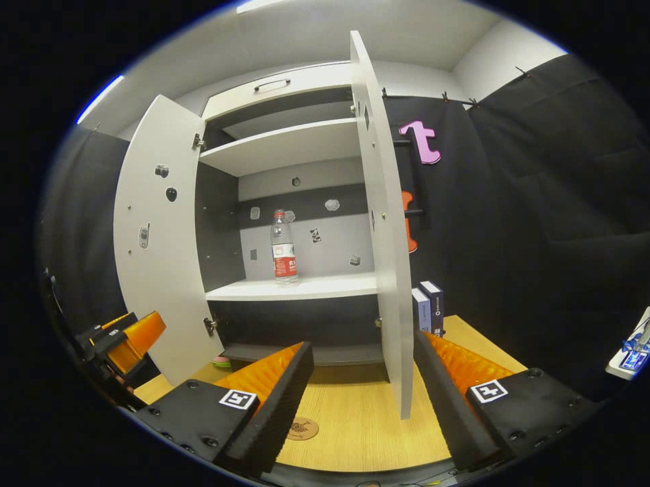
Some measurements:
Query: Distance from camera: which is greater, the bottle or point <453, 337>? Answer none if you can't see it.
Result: point <453, 337>
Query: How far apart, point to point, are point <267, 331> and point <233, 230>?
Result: 461 mm
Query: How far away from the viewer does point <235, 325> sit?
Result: 700 mm
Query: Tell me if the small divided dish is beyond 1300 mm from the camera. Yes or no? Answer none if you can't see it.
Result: none
